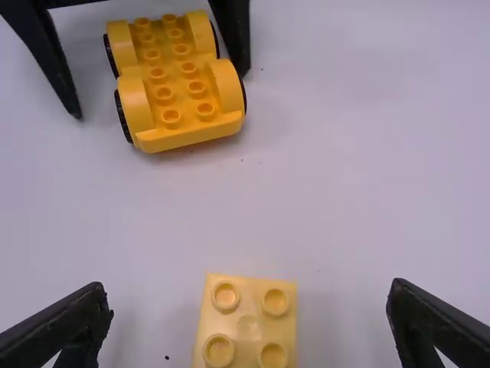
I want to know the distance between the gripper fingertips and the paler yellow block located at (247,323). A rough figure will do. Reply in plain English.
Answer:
About 0.01 meters.
